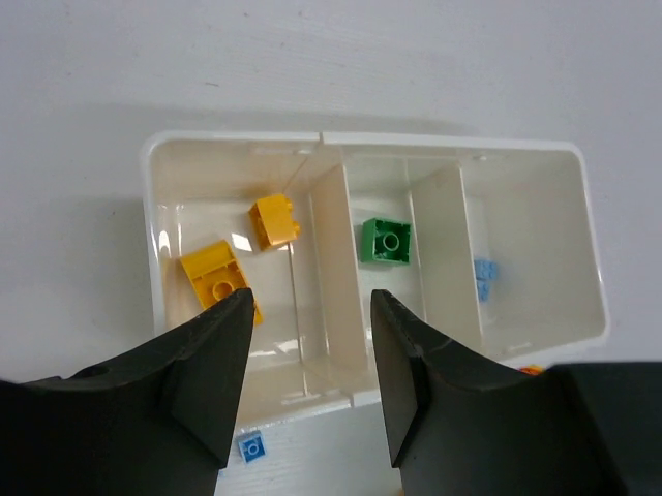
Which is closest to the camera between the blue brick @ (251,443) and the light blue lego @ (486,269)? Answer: the blue brick
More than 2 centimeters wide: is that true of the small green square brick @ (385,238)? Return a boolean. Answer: true
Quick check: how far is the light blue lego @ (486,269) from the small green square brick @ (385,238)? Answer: roughly 10.9 centimeters
